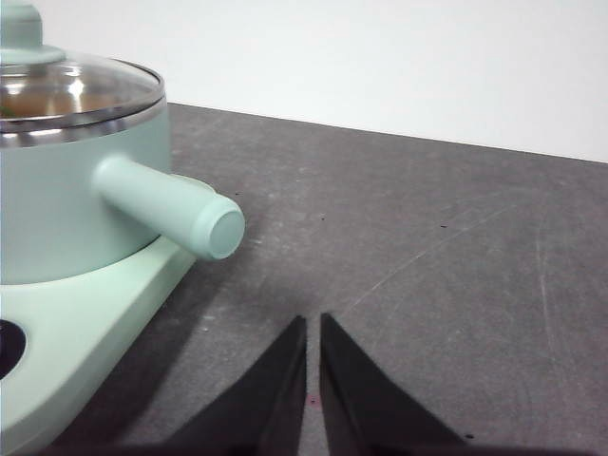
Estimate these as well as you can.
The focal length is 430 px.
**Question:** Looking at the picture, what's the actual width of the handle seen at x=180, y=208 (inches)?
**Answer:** around 1.2 in

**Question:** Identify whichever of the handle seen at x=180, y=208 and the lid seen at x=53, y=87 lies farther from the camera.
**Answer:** the lid

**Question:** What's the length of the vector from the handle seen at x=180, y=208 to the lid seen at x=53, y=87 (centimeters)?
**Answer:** around 13.0 cm

